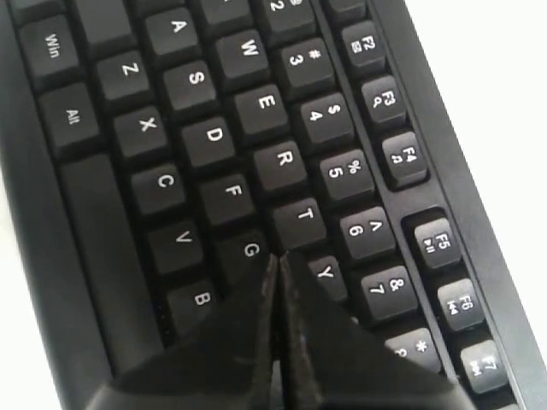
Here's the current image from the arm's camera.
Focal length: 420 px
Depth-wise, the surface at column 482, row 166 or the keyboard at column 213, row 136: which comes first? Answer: the keyboard at column 213, row 136
